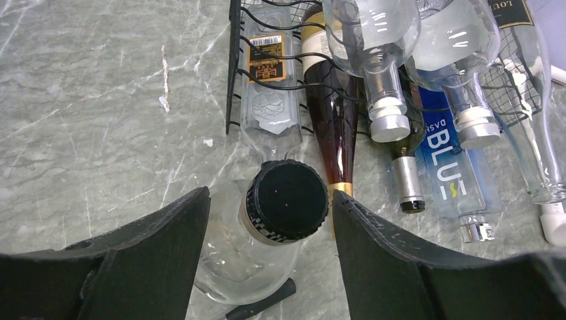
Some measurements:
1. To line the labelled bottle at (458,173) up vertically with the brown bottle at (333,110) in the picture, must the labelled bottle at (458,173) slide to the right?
no
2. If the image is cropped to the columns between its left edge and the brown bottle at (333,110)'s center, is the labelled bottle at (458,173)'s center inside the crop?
no
